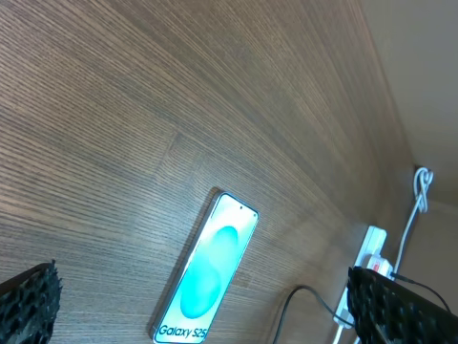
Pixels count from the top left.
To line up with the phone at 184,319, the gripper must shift left.
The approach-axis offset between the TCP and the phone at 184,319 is 0.125 metres.
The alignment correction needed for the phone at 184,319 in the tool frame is 0.022 metres left and 0.175 metres down.
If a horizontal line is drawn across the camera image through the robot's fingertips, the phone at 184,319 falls below it.
